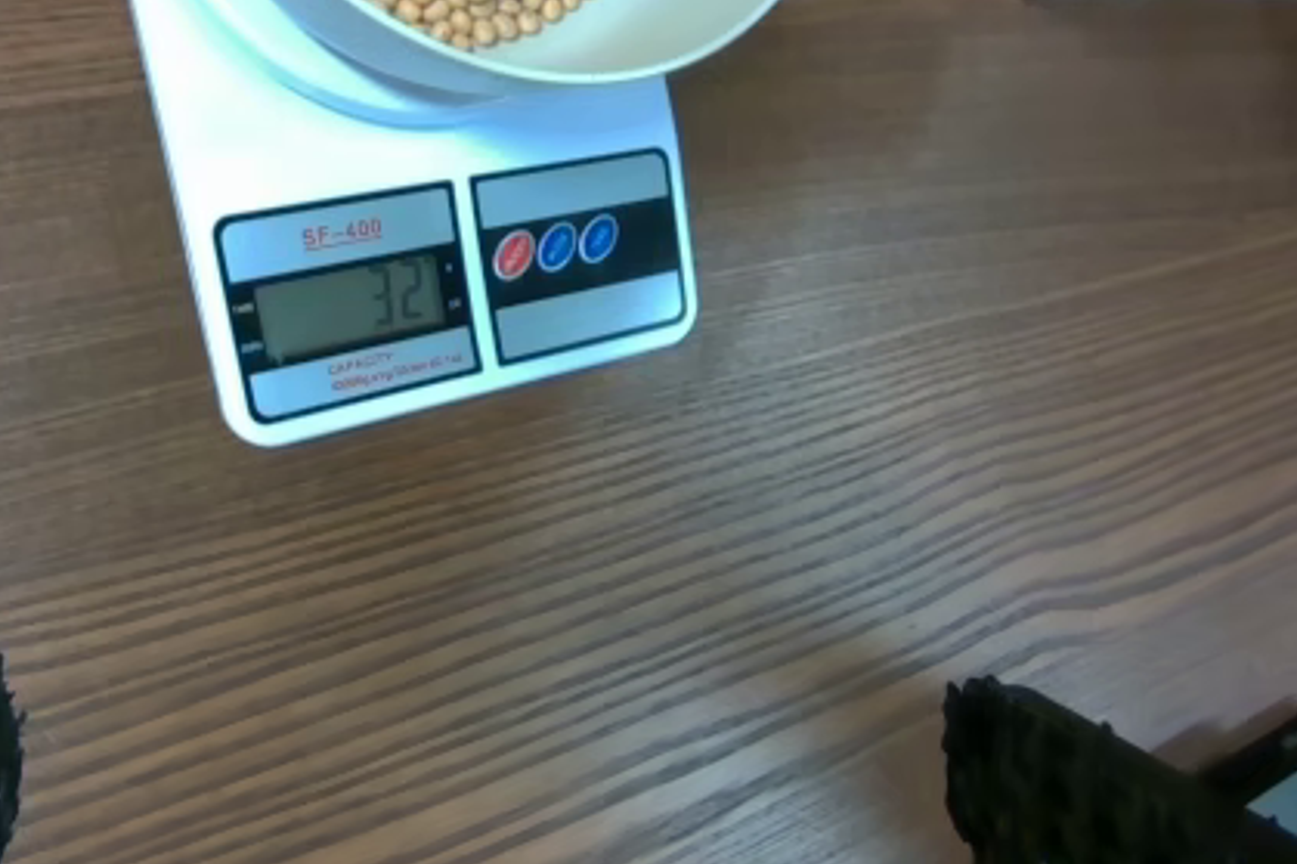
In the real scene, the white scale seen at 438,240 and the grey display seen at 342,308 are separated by 3.3 cm, point to point.
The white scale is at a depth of 28.2 cm.
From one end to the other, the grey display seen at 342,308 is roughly 5.1 cm.
